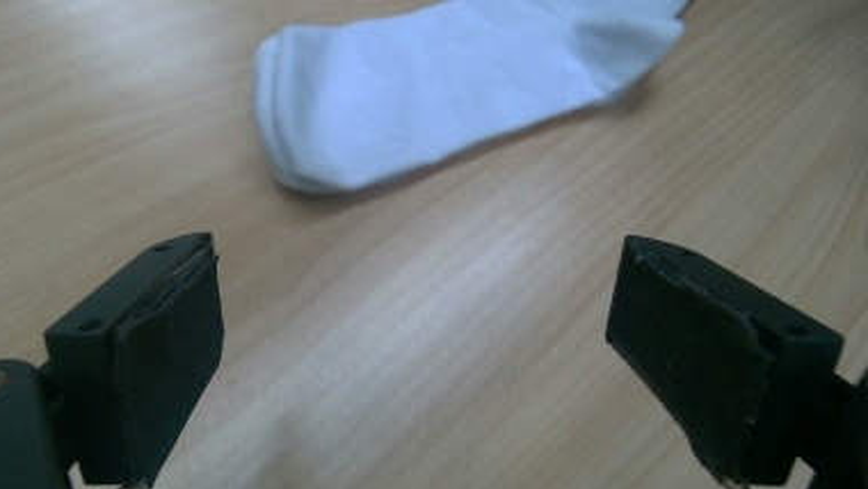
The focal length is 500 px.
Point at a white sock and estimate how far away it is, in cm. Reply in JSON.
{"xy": [384, 92], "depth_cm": 20.4}
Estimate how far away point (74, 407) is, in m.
0.07
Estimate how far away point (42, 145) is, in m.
0.19
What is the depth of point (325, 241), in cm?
17.6
